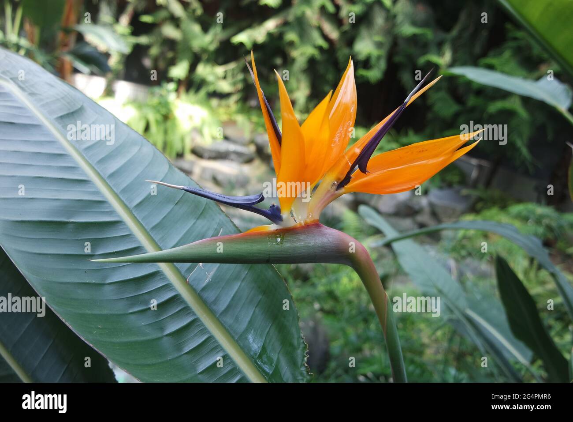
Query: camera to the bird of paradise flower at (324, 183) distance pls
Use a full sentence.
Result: Along the camera's viewing axis, the bird of paradise flower at (324, 183) is 32.8 cm out.
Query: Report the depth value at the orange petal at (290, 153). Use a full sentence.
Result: The range from the camera to the orange petal at (290, 153) is 29.7 cm.
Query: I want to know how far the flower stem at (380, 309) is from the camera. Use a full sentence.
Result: The camera is separated from the flower stem at (380, 309) by 31.3 cm.
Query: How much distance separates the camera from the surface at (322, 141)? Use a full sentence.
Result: From the lens, the surface at (322, 141) is about 31.4 cm away.
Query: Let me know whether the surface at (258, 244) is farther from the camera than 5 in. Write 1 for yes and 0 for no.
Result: 1
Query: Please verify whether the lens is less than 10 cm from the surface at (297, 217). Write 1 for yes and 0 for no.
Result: 0
